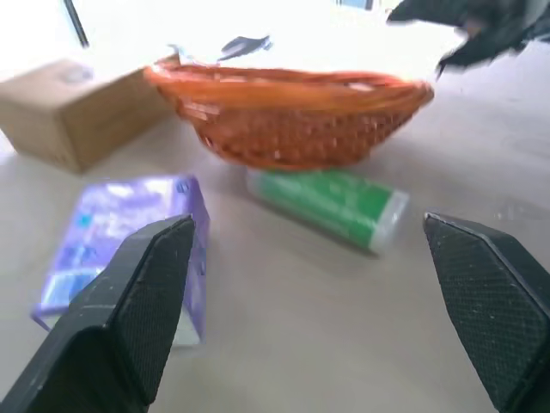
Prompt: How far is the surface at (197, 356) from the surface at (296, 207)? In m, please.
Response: 0.144

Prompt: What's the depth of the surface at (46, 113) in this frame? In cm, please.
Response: 35.0

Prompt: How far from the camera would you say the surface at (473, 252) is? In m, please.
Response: 0.077

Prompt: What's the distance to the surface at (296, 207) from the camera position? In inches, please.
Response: 11.9

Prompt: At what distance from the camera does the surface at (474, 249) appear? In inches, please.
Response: 3.0

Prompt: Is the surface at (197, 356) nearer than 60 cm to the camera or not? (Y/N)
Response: Y

